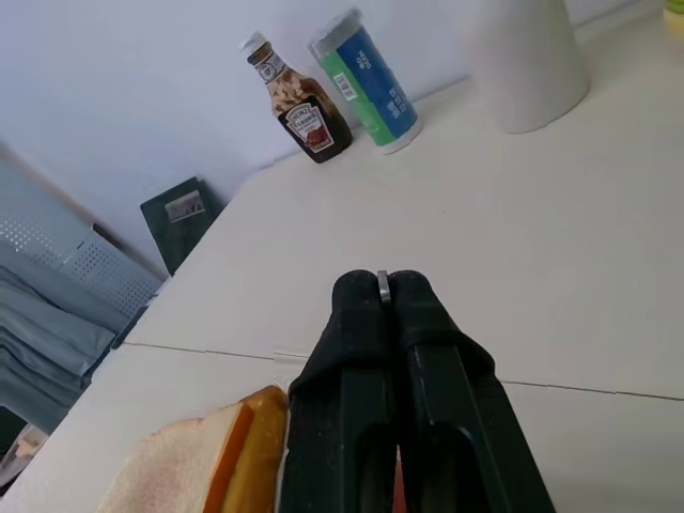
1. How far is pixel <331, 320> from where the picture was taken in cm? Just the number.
7.9
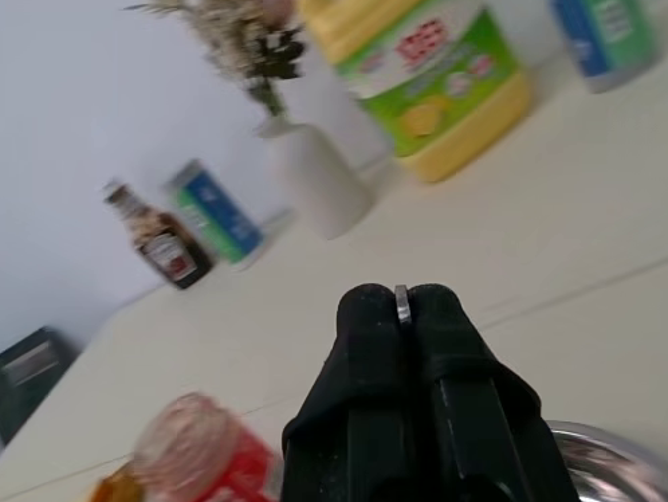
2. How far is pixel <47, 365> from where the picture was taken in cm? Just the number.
105.9
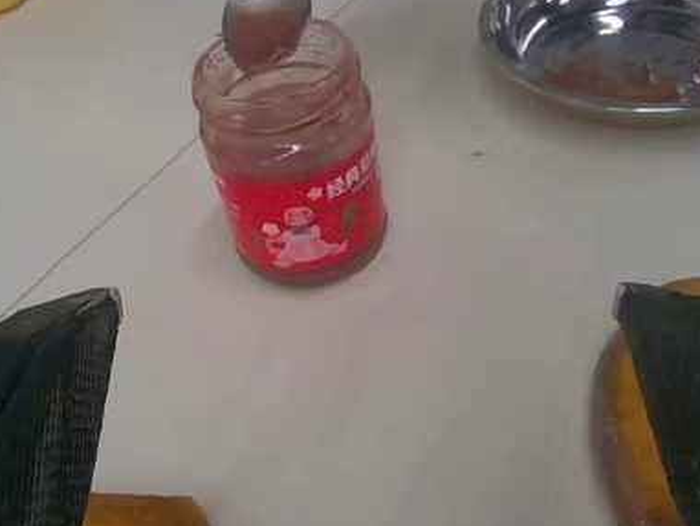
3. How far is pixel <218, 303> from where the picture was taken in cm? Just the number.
27.0
